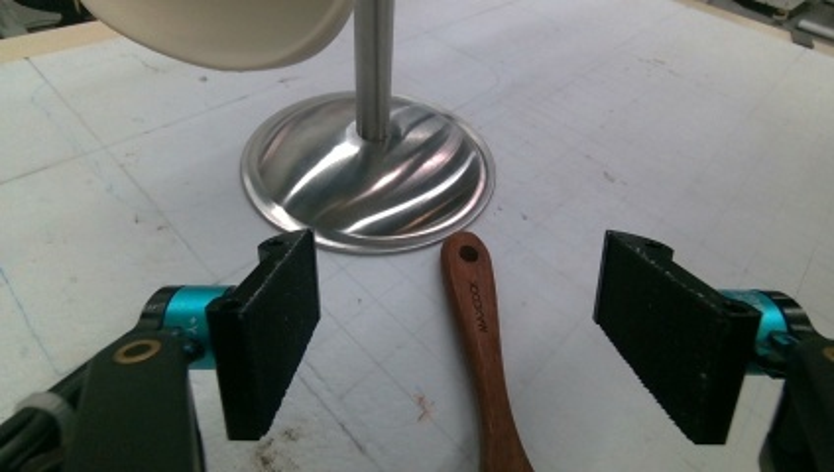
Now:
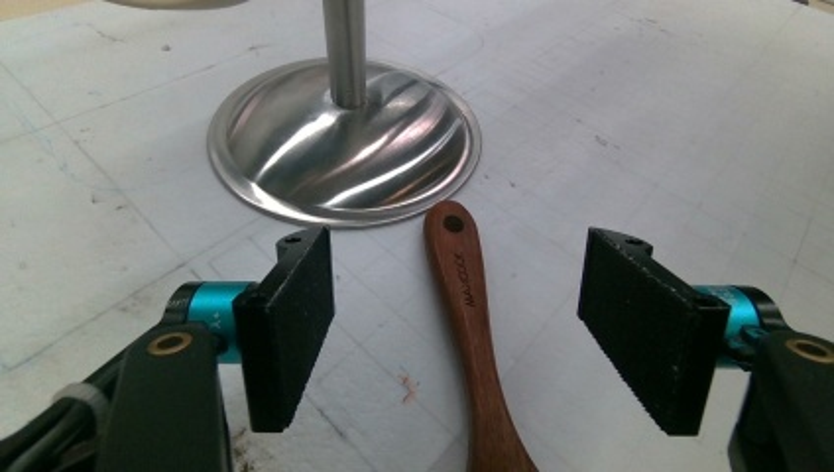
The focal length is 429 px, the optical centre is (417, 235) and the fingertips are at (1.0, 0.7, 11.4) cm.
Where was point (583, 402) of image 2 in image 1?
[588, 427]
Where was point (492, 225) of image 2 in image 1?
[505, 255]
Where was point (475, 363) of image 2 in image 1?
[487, 385]
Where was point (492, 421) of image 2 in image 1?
[502, 441]
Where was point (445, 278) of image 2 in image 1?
[460, 305]
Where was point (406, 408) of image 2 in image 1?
[421, 426]
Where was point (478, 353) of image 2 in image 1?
[490, 376]
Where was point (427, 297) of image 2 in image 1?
[443, 322]
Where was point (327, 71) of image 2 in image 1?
[353, 104]
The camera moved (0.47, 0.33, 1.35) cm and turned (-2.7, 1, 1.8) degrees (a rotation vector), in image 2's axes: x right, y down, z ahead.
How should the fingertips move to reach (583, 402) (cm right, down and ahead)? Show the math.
In image 1: (588, 427)
Lens distortion: small
With the camera's turn undone = (588, 427) rotated by (2.7, -1, -1.8) degrees = (582, 397)
Parallax in y = 397 − 402 = -5 px, too small to triangulate
Estimated depth ≈ 15.6 cm
Right of the camera = (x − centre x) × depth / focal length = (583 − 417) × 15.6 / 429 = 6.0 cm
Down from the camera = (y − centre y) × depth / focal length = (402 − 235) × 15.6 / 429 = 6.1 cm
From the fingertips = (right, down, depth) − fingertips = (6.0, 6.1, 15.6) − (1.0, 0.7, 11.4) = (5.0, 5.4, 4.2) cm
Between the fingers? no
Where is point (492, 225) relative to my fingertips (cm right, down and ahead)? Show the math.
In image 1: (505, 255)
Lens distortion: small
With the camera's turn undone = (505, 255) rotated by (2.7, -1, -1.8) degrees = (497, 232)
Parallax in y = 232 − 225 = 7 px, too small to triangulate
Estimated depth ≈ 20.6 cm
Right of the camera = (x − centre x) × depth / focal length = (492 − 417) × 20.6 / 429 = 3.6 cm
Down from the camera = (y − centre y) × depth / focal length = (225 − 235) × 20.6 / 429 = -0.5 cm
From the fingertips = (right, down, depth) − fingertips = (3.6, -0.5, 20.6) − (1.0, 0.7, 11.4) = (2.6, -1.2, 9.2) cm
Between the fingers? no
